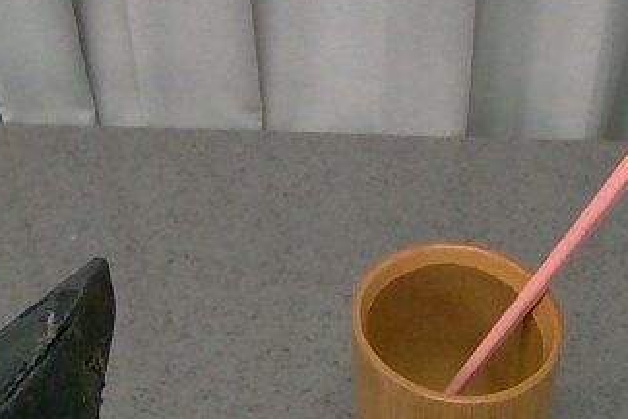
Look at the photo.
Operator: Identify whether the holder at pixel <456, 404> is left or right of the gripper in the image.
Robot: From what I can see, right.
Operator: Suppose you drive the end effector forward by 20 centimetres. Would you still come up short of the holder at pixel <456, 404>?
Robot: Nope
